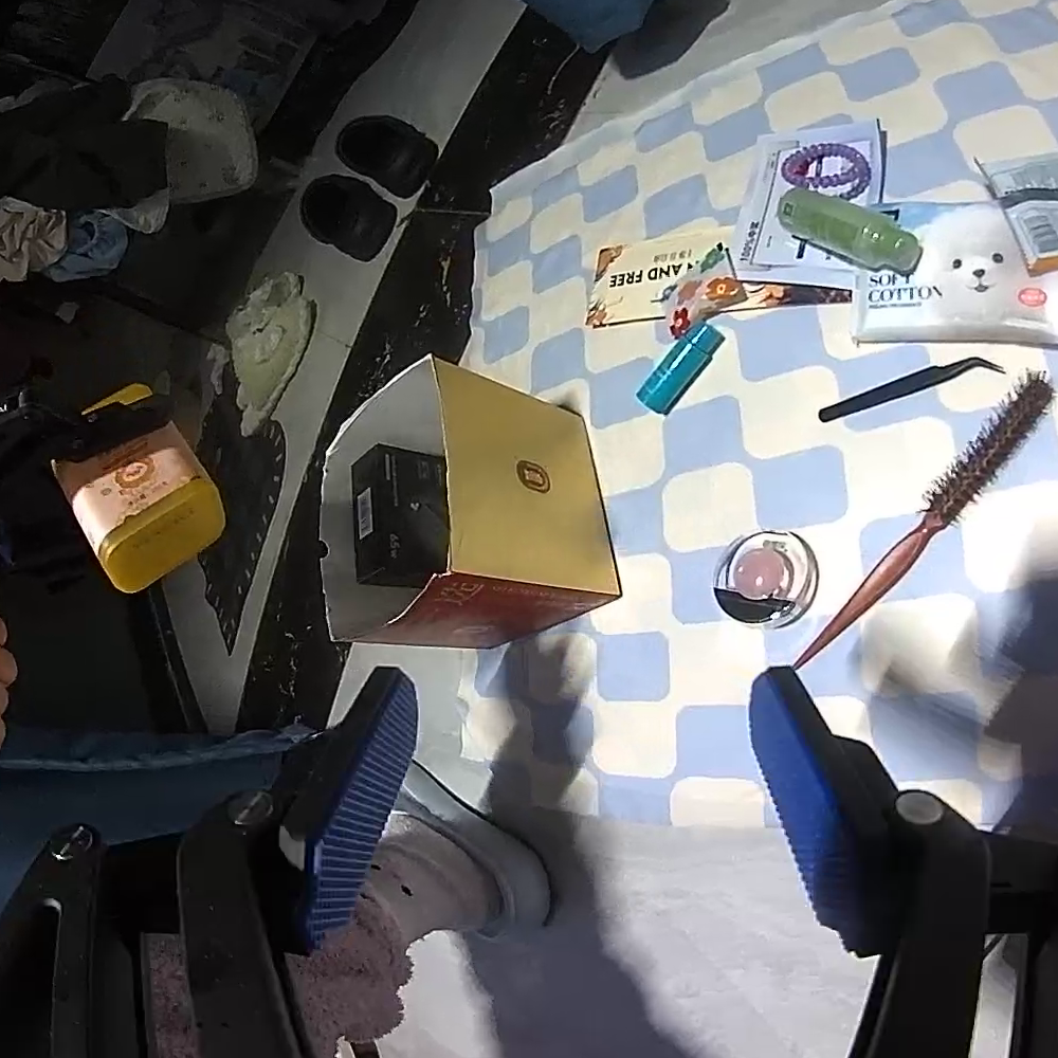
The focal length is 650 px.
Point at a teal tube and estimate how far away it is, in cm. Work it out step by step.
Position in the image: (679, 366)
Edges: (645, 408), (714, 326)
Size in the image = sqrt((714 - 645)^2 + (408 - 326)^2) = 107 px
True size ≈ 7.3 cm
Distance = focal length * true size / size in the image = 650 * 7.3 / 107 = 44.3 cm
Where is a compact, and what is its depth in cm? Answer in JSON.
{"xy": [764, 580], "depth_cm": 35.7}
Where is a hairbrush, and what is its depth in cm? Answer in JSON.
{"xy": [944, 515], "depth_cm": 30.8}
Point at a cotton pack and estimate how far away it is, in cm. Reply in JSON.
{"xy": [964, 289], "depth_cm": 29.7}
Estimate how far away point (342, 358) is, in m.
0.80
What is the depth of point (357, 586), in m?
0.45
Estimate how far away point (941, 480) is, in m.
0.31
